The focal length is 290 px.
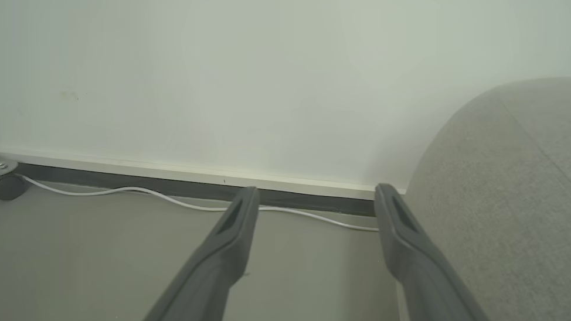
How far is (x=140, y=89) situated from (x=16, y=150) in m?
0.379

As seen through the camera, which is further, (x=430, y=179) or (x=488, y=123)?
(x=430, y=179)

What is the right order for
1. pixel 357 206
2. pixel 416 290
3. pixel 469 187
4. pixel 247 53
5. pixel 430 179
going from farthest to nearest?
pixel 357 206 → pixel 247 53 → pixel 430 179 → pixel 469 187 → pixel 416 290

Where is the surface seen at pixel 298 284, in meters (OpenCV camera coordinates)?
(0.021, 0.197, 0.452)

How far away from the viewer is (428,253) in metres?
0.073

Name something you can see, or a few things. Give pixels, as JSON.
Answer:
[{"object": "white cable", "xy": [131, 188]}]

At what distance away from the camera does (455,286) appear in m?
0.063

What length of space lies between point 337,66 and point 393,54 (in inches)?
3.03

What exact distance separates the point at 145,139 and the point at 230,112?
188 millimetres

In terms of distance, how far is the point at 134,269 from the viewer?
0.487 metres

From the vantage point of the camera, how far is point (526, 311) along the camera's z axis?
12.4 centimetres

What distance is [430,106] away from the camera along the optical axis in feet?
1.363

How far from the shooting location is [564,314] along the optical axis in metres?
0.107

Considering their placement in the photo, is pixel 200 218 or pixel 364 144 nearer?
pixel 364 144

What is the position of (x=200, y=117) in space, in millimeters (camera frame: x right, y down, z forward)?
(-144, -73, 508)

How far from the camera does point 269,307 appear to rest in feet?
1.397

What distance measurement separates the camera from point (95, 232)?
55.3cm
